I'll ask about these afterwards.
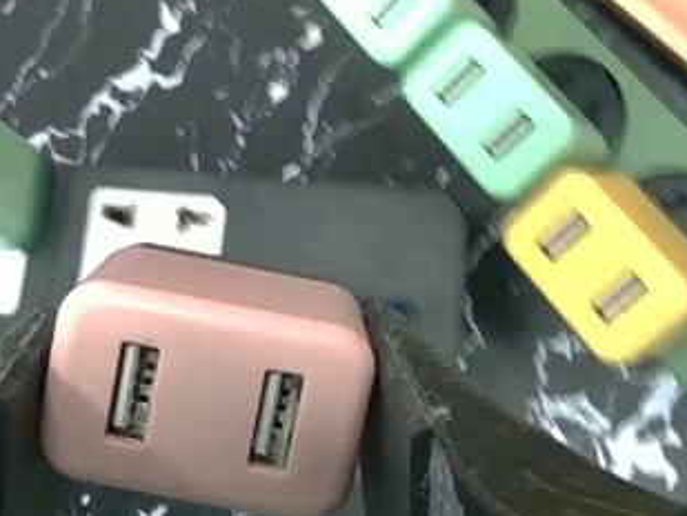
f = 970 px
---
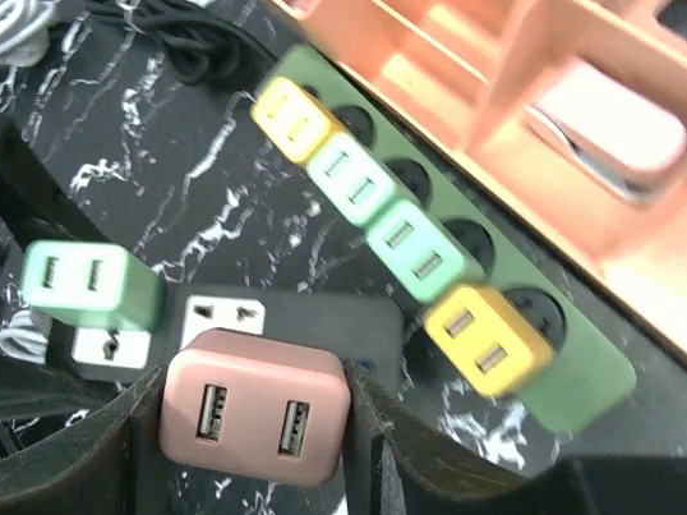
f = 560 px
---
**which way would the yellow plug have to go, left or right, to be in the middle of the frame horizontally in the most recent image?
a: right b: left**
b

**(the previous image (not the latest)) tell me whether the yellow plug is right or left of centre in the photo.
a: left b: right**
b

